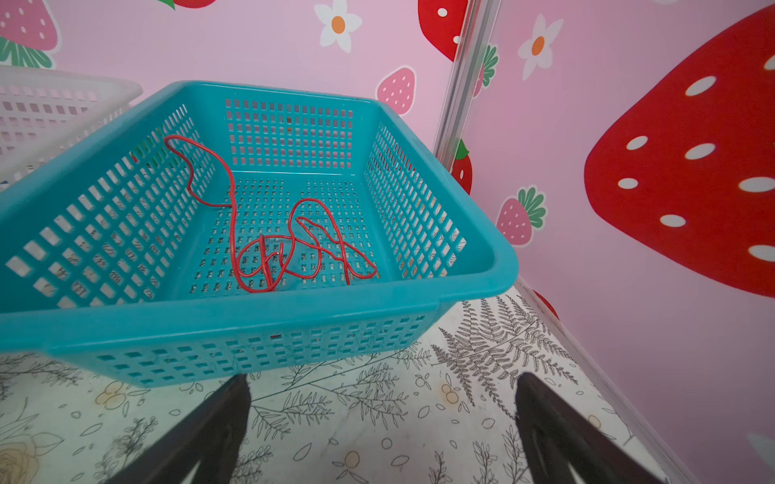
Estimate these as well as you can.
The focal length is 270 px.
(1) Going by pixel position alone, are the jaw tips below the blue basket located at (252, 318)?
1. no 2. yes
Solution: 2. yes
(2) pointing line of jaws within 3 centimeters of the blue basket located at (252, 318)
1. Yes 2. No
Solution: 2. No
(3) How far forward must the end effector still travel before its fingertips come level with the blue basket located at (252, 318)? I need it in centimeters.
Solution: 1.7 centimeters.
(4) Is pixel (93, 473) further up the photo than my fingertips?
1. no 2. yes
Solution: 1. no
